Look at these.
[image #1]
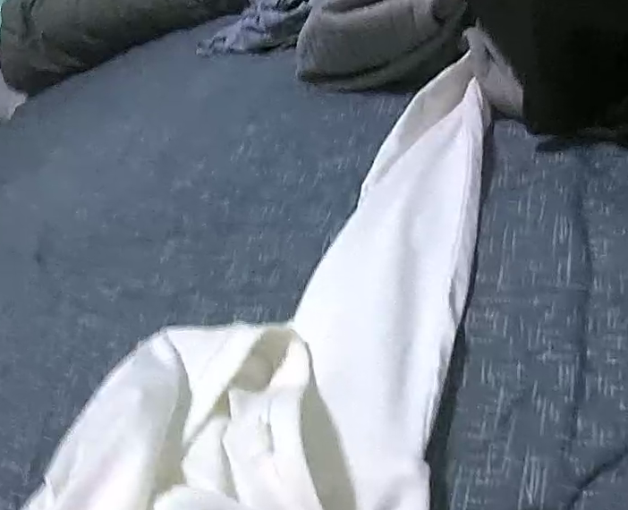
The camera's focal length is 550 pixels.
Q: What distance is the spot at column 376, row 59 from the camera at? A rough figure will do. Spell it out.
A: forty-five centimetres
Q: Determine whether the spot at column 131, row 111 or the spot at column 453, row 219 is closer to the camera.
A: the spot at column 453, row 219
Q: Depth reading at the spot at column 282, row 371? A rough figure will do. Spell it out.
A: twenty-nine centimetres
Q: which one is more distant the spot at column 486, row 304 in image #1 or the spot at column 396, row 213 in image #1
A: the spot at column 396, row 213 in image #1
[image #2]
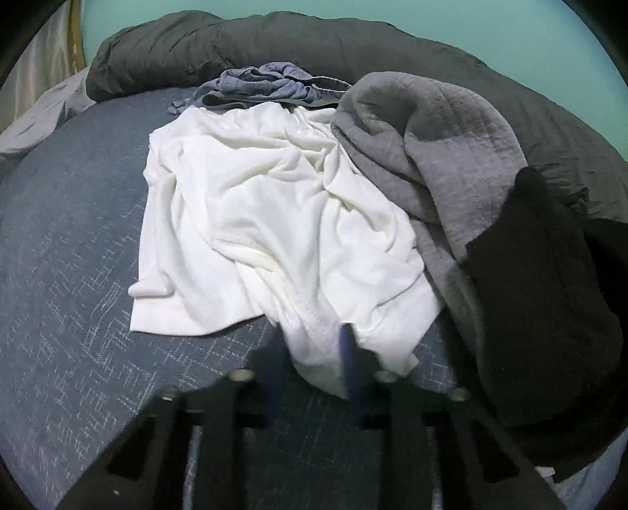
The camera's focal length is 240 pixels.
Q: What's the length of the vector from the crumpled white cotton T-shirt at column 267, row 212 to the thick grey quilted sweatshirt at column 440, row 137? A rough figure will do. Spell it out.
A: fourteen centimetres
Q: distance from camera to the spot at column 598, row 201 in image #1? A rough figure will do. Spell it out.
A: thirty-two centimetres
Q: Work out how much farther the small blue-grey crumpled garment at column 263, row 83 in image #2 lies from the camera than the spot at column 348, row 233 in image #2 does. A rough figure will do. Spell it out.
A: seven centimetres
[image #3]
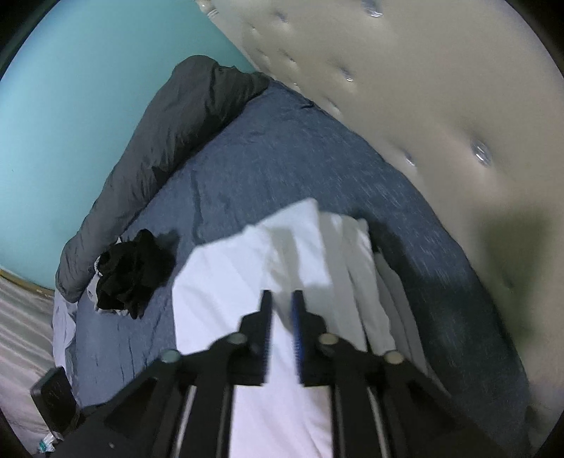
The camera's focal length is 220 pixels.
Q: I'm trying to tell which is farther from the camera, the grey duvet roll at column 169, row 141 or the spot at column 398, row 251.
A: the grey duvet roll at column 169, row 141
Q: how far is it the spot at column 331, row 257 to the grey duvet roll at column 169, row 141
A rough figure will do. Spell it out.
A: seventy-four centimetres
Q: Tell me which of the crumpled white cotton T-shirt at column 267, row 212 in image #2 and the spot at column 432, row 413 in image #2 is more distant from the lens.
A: the crumpled white cotton T-shirt at column 267, row 212 in image #2
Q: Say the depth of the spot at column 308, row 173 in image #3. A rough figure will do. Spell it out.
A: thirty-nine centimetres
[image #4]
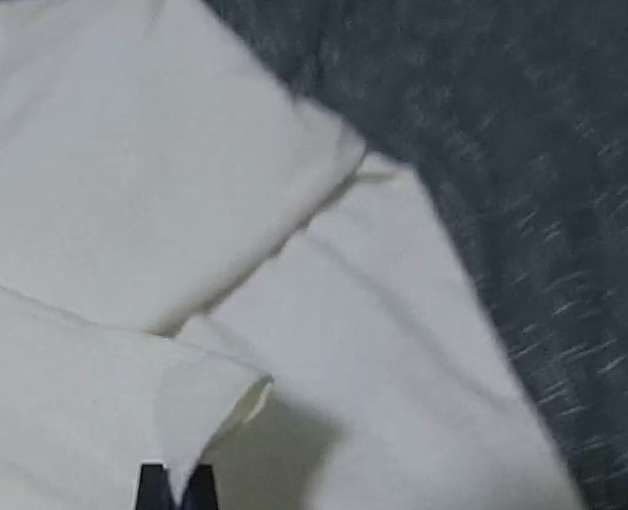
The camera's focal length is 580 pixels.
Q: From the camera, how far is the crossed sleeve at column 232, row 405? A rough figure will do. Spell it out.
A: thirteen centimetres
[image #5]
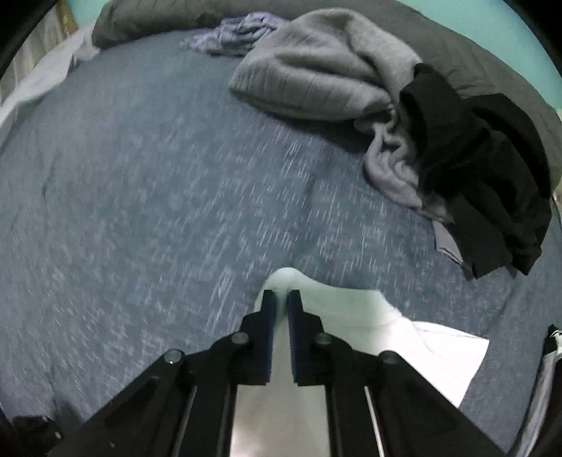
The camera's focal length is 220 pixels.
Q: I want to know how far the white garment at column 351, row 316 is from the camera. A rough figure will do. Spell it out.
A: fourteen centimetres
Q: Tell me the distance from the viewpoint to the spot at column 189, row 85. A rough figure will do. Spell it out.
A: twenty-eight centimetres
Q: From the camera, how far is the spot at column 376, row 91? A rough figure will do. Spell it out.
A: sixteen centimetres
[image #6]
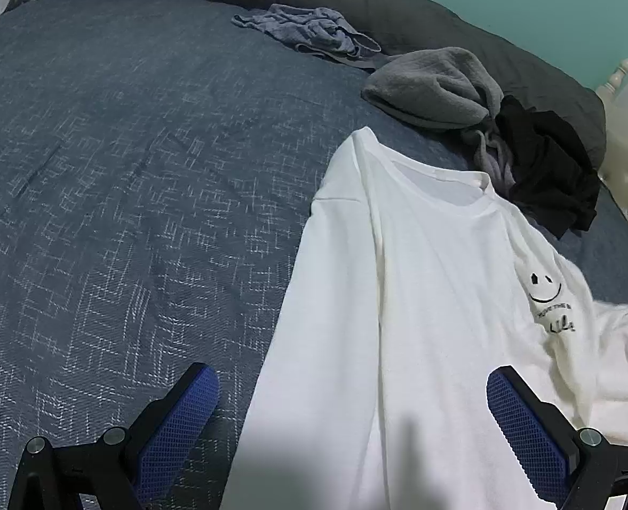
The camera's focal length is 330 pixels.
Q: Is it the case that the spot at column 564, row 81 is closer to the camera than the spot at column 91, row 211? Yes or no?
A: no
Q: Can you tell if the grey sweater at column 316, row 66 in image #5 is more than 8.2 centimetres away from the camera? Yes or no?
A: yes
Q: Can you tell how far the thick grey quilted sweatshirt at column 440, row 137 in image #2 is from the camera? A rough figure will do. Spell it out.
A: fifteen centimetres
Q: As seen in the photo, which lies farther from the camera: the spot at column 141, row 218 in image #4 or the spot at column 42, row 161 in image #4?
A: the spot at column 42, row 161 in image #4
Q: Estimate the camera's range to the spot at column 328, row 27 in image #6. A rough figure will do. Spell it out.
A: fifty-one centimetres
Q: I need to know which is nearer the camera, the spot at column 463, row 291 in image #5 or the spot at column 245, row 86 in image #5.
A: the spot at column 463, row 291 in image #5
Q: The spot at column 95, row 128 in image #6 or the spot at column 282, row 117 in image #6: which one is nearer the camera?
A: the spot at column 95, row 128 in image #6
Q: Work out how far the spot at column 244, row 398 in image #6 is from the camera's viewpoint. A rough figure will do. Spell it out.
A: sixteen centimetres
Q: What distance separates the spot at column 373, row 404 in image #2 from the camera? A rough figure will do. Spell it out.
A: seven centimetres
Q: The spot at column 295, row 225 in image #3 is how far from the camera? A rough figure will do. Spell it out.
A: eighteen centimetres
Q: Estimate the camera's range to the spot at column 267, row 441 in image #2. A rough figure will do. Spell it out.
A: nine centimetres
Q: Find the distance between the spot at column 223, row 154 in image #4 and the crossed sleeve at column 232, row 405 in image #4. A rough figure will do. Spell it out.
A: ten centimetres
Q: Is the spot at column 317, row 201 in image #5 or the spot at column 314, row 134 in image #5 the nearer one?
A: the spot at column 317, row 201 in image #5
